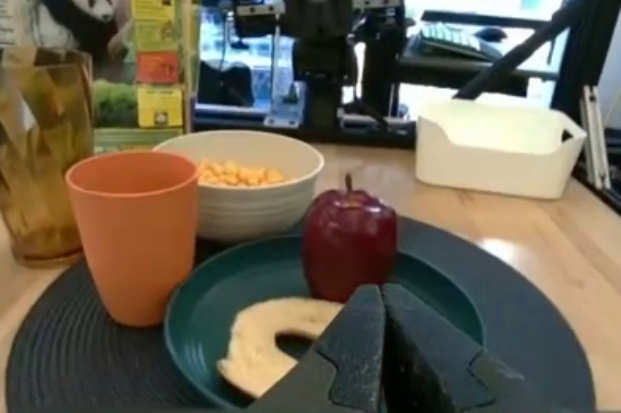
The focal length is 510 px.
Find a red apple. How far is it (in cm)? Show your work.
Pixel: (350, 223)
Opposite edges: (303, 238), (396, 238)
Size in pixels = 396 - 303 = 93 px
Actual size: about 6.2 cm
Distance = focal length * actual size / size in pixels = 510 * 6.2 / 93 = 34.0 cm
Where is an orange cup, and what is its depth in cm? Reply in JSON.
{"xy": [133, 273], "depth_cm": 31.4}
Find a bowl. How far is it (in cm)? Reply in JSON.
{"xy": [249, 212], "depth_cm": 40.2}
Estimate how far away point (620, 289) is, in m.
0.443
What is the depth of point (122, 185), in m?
0.355
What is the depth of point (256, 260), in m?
0.392
